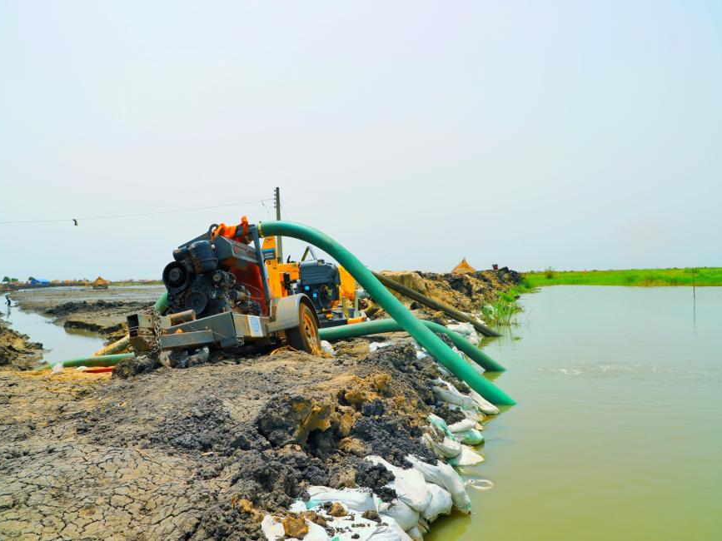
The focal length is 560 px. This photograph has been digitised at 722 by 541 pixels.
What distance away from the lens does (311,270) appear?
12527 mm

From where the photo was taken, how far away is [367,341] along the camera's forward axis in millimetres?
9851

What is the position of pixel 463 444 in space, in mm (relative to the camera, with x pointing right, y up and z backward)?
(1065, -1819, -5854)

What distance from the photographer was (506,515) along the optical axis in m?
4.25

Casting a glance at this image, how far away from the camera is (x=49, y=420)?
14.7 ft

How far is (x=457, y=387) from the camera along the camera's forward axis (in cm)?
740

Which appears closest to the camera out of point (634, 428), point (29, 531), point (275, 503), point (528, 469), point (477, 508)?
point (29, 531)

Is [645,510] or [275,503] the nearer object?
[275,503]

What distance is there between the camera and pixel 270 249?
1041cm

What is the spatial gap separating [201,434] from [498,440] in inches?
144

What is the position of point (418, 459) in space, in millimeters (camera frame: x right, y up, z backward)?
(421, -1393, -4120)

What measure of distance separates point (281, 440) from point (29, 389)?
11.5 feet

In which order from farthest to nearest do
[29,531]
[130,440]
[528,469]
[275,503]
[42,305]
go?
[42,305] → [528,469] → [130,440] → [275,503] → [29,531]

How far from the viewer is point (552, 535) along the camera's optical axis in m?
3.91

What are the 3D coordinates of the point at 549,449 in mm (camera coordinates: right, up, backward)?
(1925, -1831, -5783)

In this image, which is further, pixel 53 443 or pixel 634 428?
pixel 634 428

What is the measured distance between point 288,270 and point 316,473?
9.40 metres

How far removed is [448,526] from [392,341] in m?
5.44

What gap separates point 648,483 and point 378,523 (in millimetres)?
2961

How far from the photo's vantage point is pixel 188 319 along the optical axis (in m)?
6.35

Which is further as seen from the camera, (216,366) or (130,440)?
(216,366)

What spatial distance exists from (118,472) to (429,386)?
4205mm

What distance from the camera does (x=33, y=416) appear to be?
15.2 feet
